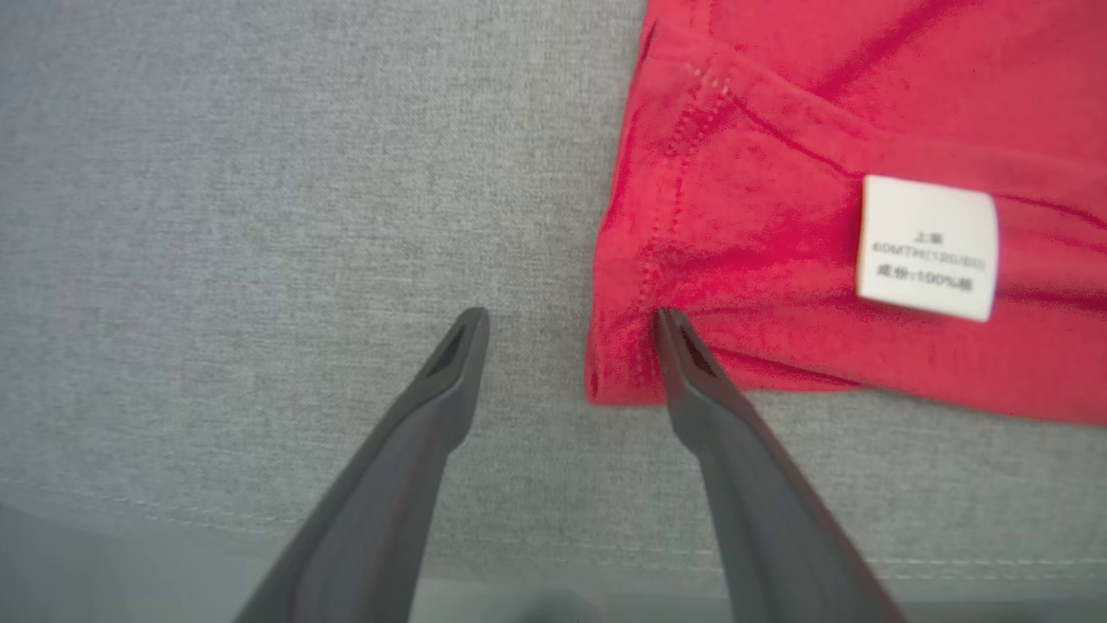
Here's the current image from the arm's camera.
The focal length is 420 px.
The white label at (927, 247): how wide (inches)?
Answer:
About 1.2 in.
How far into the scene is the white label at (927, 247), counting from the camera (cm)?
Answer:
About 9.2 cm.
